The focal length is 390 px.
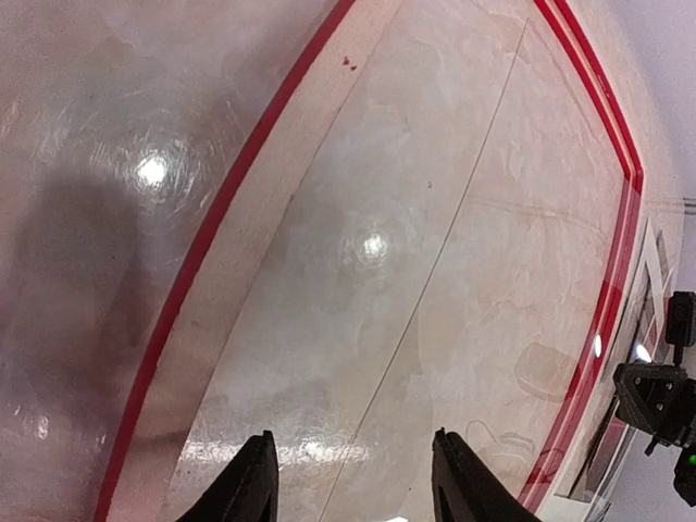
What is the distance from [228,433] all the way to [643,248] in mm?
492

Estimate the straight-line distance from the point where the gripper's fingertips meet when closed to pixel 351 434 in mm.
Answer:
62

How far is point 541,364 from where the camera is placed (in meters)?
0.24

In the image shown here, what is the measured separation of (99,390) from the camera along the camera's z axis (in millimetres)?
96

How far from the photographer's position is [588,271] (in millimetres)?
272

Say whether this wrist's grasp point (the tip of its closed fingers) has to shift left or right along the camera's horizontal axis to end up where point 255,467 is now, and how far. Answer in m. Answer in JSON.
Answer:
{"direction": "left", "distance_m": 0.022}

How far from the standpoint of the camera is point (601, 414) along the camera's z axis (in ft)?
1.23

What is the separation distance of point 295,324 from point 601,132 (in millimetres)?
307

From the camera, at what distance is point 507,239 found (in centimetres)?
19.6

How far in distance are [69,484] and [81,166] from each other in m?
0.10

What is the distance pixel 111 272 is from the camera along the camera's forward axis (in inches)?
3.78

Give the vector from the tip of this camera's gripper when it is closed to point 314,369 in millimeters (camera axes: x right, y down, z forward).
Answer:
(-14, -11, 44)

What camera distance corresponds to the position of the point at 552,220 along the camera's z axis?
0.23m

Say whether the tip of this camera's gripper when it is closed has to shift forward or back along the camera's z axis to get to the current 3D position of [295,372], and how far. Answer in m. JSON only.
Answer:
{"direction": "forward", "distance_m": 0.039}

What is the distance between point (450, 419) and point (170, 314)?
0.15 meters

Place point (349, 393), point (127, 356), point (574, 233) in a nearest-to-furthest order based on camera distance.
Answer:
point (127, 356), point (349, 393), point (574, 233)

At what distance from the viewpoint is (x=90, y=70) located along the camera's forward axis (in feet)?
0.27

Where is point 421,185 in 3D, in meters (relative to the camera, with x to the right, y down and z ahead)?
(0.030, -0.032, 0.156)

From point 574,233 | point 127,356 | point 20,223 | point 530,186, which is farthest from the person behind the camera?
point 574,233

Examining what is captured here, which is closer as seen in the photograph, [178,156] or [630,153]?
[178,156]

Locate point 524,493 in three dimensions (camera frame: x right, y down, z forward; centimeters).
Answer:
(15.5, 20.5, 27.3)

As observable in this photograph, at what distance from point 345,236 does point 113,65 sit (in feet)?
0.32

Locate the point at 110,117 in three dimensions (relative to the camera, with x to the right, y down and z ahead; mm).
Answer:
(-68, -41, 90)

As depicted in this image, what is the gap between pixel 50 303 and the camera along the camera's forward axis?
0.09 metres

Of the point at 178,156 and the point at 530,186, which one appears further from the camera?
the point at 530,186

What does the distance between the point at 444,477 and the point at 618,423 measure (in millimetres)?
555

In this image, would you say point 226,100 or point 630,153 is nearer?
point 226,100
